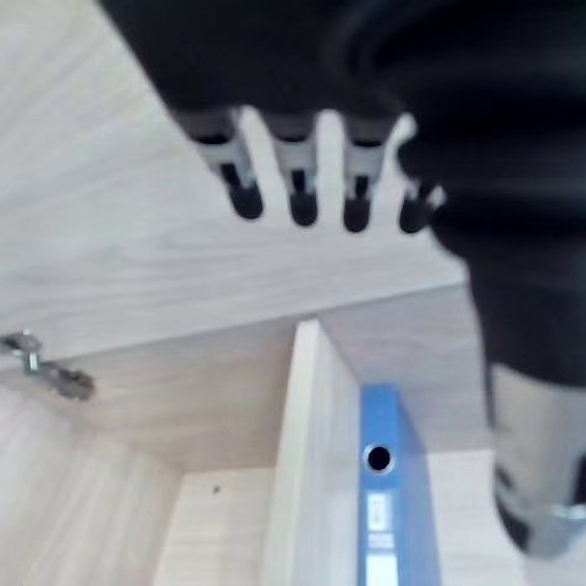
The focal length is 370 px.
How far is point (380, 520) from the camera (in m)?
0.298
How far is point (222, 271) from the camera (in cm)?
25.0
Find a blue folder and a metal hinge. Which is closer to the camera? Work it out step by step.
Blue folder: pixel (399, 552), depth ≈ 28.1 cm
Metal hinge: pixel (73, 385), depth ≈ 36.7 cm
Depths: 28.1 < 36.7
Closer: blue folder
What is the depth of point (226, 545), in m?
0.534
